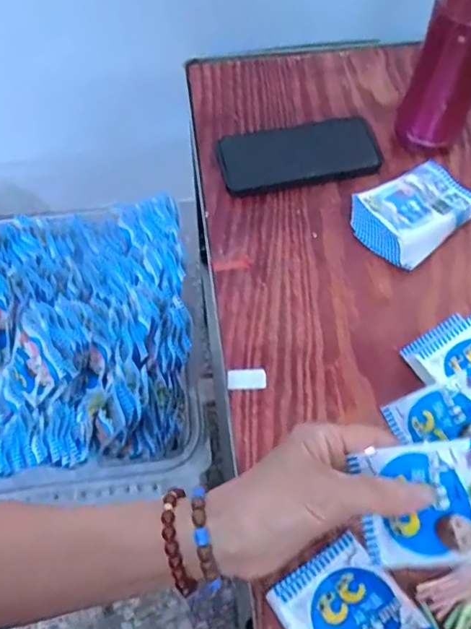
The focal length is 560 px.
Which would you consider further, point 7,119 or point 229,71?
point 7,119

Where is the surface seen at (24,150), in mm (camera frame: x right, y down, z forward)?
(-440, -341, 1148)

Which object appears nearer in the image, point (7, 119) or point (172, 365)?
point (172, 365)

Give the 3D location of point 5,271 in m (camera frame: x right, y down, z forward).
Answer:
(-0.263, -0.050, 0.630)

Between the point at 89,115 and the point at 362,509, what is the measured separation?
40.26 inches

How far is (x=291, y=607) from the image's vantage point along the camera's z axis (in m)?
0.37

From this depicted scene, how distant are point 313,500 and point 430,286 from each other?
28.6 cm

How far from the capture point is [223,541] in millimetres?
307

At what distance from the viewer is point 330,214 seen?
57.2cm

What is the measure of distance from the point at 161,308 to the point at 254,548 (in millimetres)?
322

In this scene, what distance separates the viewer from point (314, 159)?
0.60 meters

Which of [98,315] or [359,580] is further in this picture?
[98,315]

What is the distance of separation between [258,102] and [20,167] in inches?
28.37

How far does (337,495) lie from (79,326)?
0.35m

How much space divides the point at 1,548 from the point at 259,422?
213 mm

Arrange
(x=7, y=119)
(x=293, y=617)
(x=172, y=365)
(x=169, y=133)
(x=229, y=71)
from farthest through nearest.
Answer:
(x=169, y=133), (x=7, y=119), (x=229, y=71), (x=172, y=365), (x=293, y=617)

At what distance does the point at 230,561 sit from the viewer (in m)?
0.31

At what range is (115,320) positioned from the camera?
59.6 cm

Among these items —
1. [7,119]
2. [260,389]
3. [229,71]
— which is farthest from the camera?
[7,119]

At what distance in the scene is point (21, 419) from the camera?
24.18 inches

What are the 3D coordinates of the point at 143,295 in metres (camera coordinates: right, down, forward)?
(-0.099, -0.020, 0.598)

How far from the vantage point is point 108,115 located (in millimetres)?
1140

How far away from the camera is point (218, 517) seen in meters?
0.31
